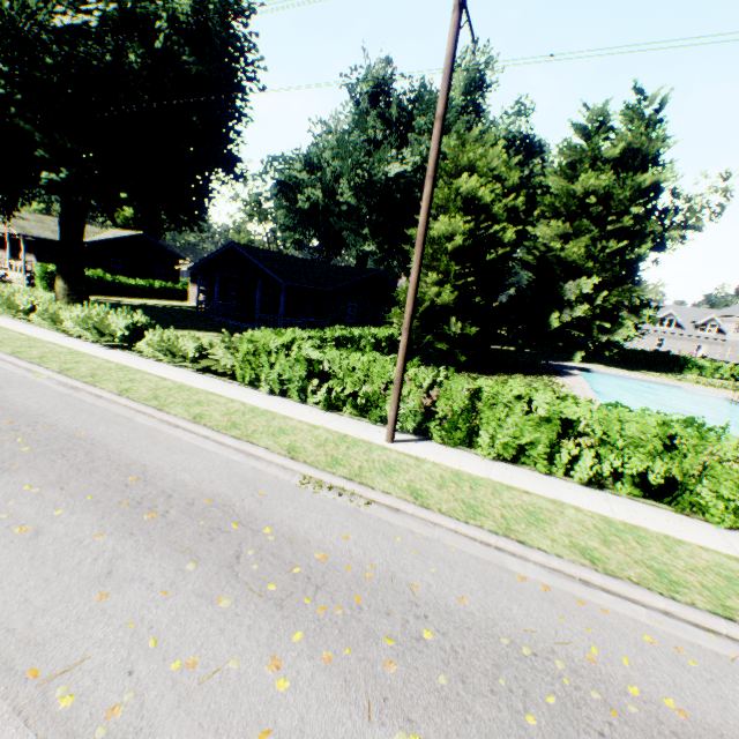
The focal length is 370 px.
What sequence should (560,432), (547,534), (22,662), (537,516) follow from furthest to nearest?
(560,432) → (537,516) → (547,534) → (22,662)

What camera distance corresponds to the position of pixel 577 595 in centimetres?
476

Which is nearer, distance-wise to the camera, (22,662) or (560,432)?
(22,662)

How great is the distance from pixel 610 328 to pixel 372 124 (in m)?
30.0

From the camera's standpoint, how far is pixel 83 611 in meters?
3.58

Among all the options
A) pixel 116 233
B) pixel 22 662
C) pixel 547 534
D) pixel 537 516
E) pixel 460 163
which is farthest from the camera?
pixel 116 233

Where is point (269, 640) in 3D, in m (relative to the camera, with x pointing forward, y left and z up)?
(3.55, 0.96, -2.60)

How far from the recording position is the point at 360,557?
16.0 ft

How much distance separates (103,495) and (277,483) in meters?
2.51

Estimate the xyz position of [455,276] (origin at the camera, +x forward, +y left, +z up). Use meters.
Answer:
(20.55, -4.78, 5.17)

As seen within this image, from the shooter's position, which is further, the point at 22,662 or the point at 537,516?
the point at 537,516

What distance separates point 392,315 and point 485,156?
448 inches

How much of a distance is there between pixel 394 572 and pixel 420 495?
6.17 ft

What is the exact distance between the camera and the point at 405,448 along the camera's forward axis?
8.46 meters

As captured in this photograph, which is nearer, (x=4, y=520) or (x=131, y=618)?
(x=131, y=618)

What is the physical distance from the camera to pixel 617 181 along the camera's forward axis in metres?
33.7

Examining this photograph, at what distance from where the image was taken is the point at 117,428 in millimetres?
7621

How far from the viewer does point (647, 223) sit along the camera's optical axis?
32.9 metres

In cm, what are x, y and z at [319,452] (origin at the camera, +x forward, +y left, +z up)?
(762, 104, -170)

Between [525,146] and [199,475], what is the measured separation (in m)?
66.9

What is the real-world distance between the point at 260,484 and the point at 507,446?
17.4ft

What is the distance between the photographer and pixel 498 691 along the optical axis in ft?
11.1

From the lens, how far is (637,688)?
3605mm
